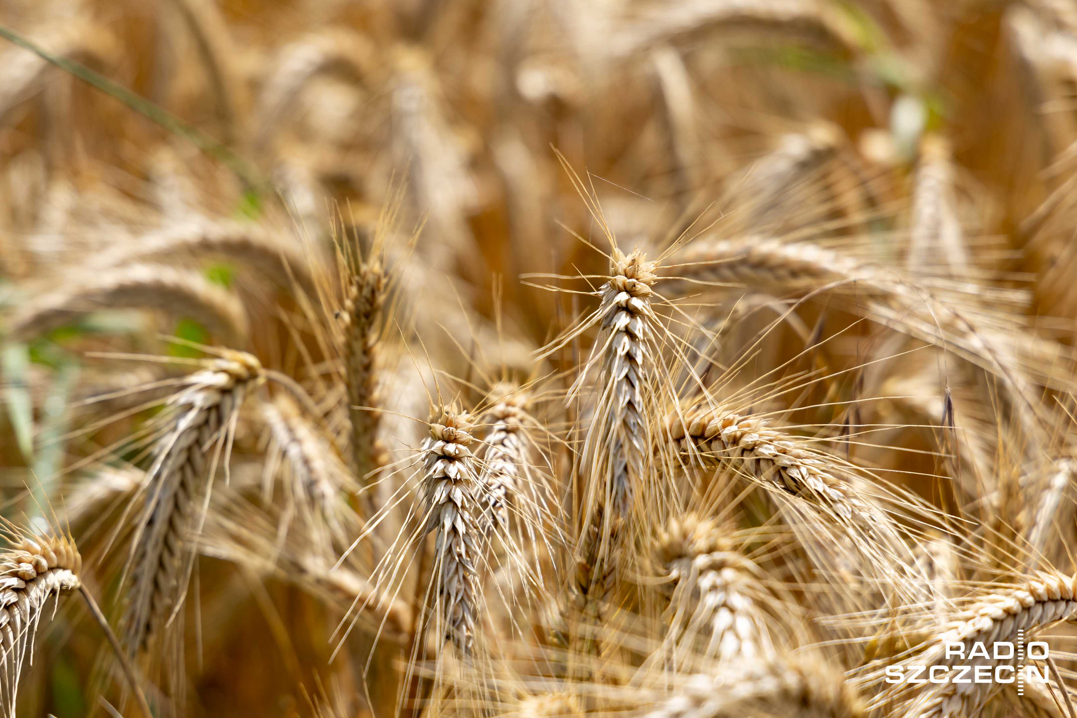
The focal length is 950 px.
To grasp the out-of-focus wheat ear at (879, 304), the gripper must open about 14 millimeters.
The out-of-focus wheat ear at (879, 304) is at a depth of 297 millimeters.
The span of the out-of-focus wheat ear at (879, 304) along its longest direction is 120 millimeters.
